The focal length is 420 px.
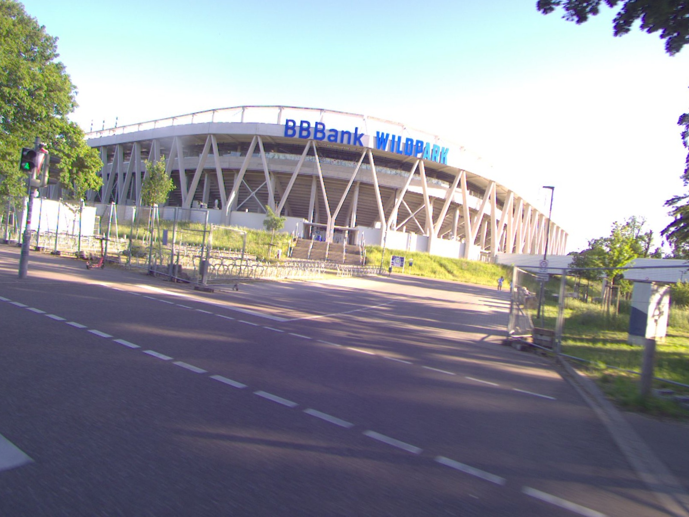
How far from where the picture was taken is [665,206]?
20.4 m

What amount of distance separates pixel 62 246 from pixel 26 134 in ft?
100

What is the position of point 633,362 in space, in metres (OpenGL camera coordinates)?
(6.60, -2.27, -9.41)

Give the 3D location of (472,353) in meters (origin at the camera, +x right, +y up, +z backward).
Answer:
(2.67, -1.90, -8.73)

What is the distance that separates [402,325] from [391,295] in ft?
35.7

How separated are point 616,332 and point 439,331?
9654 millimetres

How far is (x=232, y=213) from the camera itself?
79544 millimetres

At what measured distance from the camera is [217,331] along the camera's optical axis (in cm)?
754

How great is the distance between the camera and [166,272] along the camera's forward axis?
16.7 meters

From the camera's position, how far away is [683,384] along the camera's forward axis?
6731 millimetres

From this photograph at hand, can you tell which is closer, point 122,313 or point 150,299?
point 122,313

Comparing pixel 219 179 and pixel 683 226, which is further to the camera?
pixel 219 179

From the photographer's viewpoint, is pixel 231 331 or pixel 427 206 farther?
pixel 427 206

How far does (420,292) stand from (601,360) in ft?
66.9

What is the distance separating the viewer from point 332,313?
43.5ft

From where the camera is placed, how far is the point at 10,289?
9625 mm

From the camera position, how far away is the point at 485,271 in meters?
71.2

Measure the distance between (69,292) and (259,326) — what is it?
4.97m

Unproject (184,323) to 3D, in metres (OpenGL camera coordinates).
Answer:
(-2.94, -1.15, -7.90)

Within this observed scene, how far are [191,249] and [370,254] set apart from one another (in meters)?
54.4

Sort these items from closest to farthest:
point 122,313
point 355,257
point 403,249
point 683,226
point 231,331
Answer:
point 231,331, point 122,313, point 683,226, point 355,257, point 403,249

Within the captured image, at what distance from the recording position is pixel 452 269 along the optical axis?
222ft

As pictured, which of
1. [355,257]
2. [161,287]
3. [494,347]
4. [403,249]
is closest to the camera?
[494,347]
